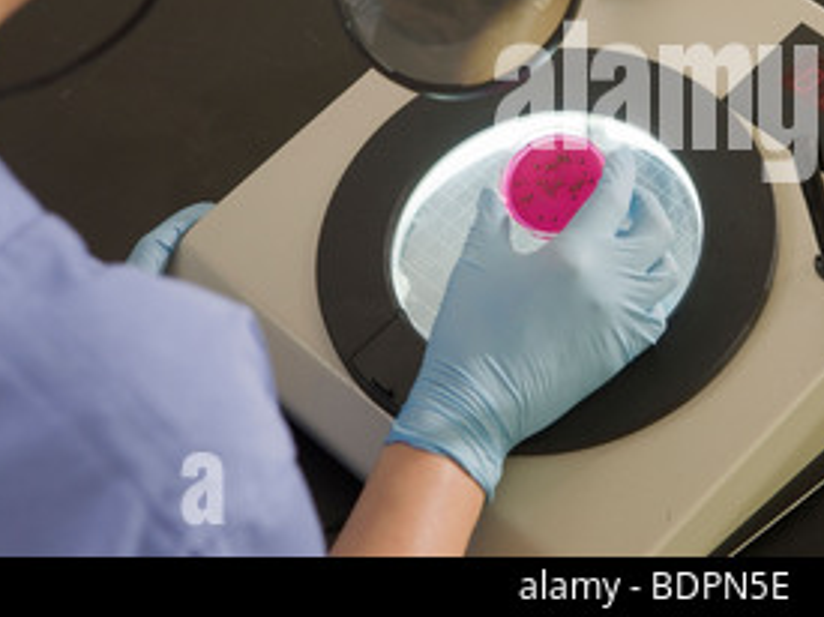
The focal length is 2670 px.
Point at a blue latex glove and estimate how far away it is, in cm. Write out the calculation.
Pixel: (540, 324)
Edges: (423, 447), (654, 202)
Size in the image = sqrt((654 - 423)^2 + (447 - 202)^2) = 337 px
True size ≈ 17.0 cm
Distance from the camera = focal length * true size / size in the image = 2670 * 17.0 / 337 = 134.7 cm
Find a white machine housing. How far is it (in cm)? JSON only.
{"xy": [774, 363], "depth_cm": 135.0}
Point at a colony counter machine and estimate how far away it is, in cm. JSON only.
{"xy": [726, 196], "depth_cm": 140.3}
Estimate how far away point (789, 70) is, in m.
1.45
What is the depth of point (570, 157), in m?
1.42
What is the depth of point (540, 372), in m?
1.33
